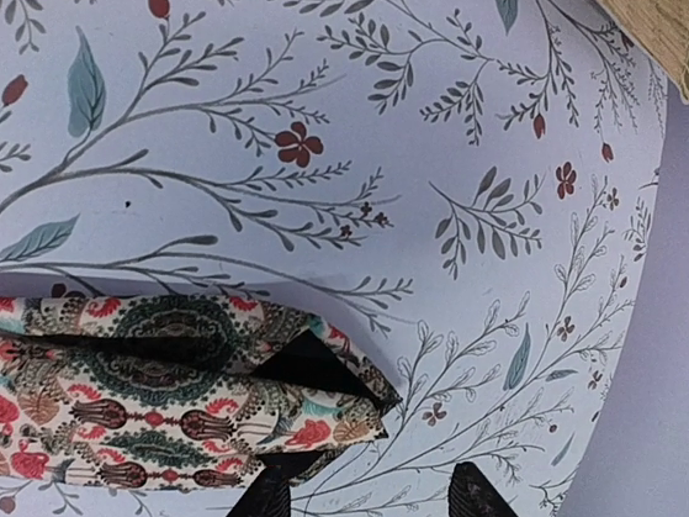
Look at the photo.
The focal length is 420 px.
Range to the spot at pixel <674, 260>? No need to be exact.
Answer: 0.23m.
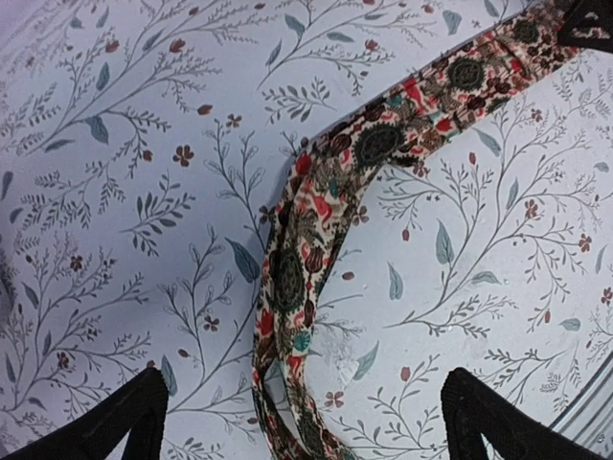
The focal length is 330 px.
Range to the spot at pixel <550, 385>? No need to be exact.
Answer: 0.21m.
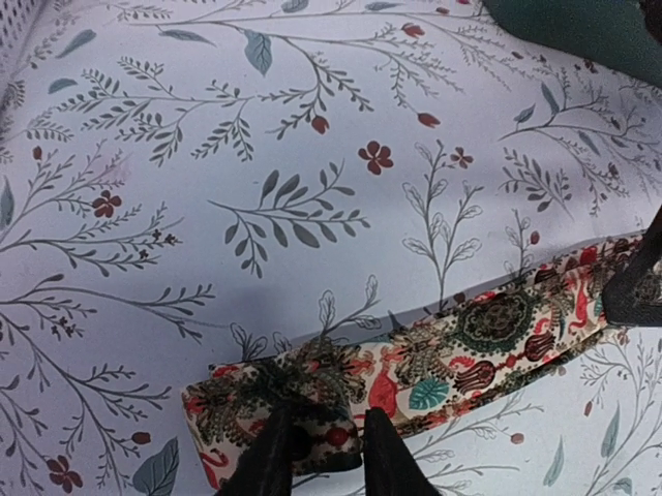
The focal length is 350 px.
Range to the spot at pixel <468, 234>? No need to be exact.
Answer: 0.15m.
